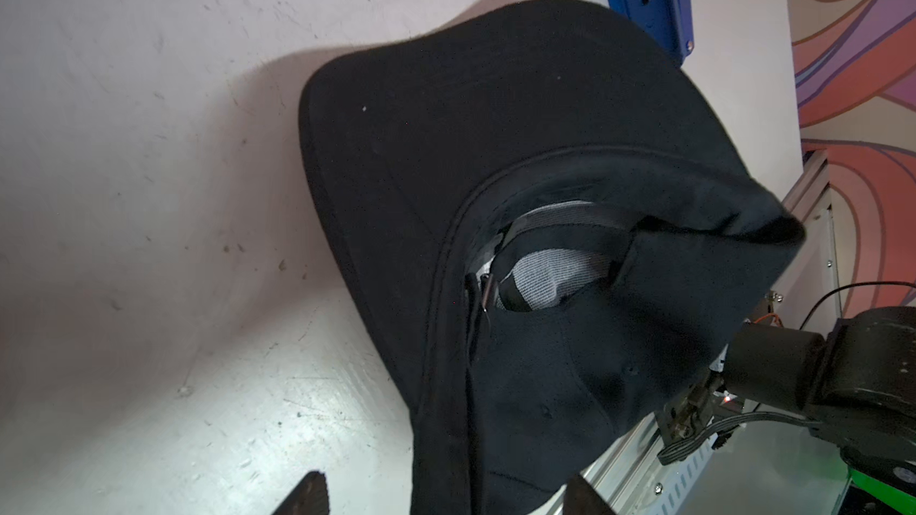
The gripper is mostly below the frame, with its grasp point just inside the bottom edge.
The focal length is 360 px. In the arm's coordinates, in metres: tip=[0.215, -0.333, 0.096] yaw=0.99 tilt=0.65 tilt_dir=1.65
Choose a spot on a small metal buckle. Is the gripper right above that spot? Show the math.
Small metal buckle: pixel (487, 289)
Where the gripper would land: (440, 492)
Error right in the image: about 0.049 m
Error up in the image: about 0.045 m
Image right, in the arm's axes = (cos(yaw), sin(yaw)) = (cos(0.99), sin(0.99)) = (0.549, 0.836)
Image up, in the arm's axes = (-sin(yaw), cos(yaw)) = (-0.836, 0.549)
Move = error right * image right + error up * image up = 0.049 * (0.549, 0.836) + 0.045 * (-0.836, 0.549) = (-0.011, 0.066) m
Target = tip + move = (0.215, -0.333) + (-0.011, 0.066) = (0.204, -0.267) m
Length of the move = sqrt((-0.011)^2 + 0.066^2) = 0.067 m
Lined up (within 0.02 m)? 0.067 >= 0.02, so no
